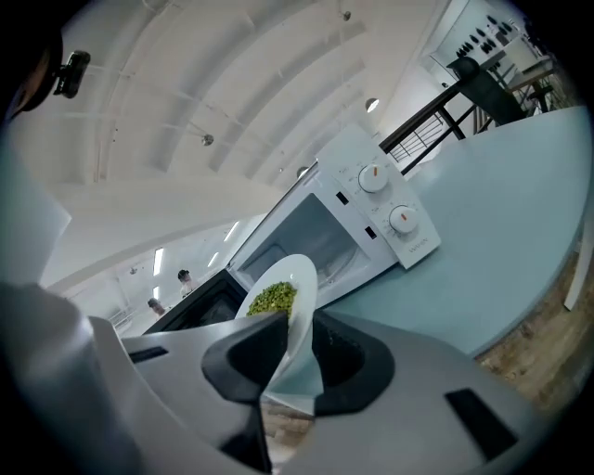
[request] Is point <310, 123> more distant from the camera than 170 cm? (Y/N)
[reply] Y
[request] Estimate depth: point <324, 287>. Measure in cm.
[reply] 32.8 cm
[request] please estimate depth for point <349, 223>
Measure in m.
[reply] 0.242 m
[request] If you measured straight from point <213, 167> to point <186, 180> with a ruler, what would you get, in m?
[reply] 0.904 m
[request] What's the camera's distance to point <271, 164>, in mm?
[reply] 4314 mm
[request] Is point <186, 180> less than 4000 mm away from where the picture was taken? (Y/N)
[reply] Y
